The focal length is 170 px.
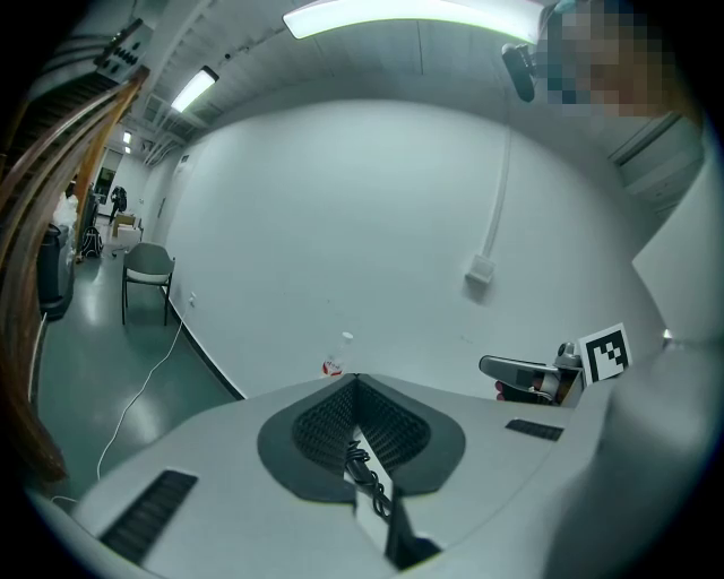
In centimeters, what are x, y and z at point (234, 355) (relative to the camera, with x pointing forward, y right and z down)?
(95.6, -84.9, 44.7)

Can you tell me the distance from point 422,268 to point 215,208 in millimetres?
1626

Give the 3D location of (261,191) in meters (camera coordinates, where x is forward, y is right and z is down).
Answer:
(0.922, -0.636, -0.631)

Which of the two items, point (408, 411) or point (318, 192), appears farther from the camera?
point (318, 192)

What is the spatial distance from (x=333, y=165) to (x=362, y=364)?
0.99m

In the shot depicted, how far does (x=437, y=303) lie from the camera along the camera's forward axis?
63.2 cm

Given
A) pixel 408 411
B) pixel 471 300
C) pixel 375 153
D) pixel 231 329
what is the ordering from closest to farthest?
pixel 408 411 → pixel 471 300 → pixel 375 153 → pixel 231 329

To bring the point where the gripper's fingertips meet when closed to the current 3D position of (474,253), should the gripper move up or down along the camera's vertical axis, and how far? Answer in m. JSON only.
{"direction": "up", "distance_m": 0.194}

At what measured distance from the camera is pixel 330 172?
78.0 centimetres

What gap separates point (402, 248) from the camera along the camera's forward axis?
0.67 m

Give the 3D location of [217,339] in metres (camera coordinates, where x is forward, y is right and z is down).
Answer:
(1.019, -1.056, 0.373)

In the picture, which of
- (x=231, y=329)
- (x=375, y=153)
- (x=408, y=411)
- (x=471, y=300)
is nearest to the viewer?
(x=408, y=411)

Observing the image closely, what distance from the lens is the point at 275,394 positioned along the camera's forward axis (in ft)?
0.26

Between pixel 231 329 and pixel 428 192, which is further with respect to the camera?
pixel 231 329

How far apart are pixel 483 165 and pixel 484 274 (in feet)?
1.70

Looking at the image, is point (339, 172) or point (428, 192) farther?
point (339, 172)

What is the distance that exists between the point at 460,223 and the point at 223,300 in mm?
1449

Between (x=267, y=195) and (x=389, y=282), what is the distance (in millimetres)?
916

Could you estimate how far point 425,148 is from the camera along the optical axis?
2.124 ft

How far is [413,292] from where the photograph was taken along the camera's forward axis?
0.66 meters

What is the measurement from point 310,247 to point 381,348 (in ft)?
1.88

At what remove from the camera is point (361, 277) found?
720 mm

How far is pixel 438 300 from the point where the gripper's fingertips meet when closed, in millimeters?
598

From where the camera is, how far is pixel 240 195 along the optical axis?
991mm

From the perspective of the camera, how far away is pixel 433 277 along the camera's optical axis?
638 millimetres

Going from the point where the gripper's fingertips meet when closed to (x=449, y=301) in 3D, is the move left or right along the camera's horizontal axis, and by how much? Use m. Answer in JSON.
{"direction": "right", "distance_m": 0.336}

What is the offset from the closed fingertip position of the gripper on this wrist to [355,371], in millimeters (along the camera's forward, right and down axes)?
(604, -31, 311)
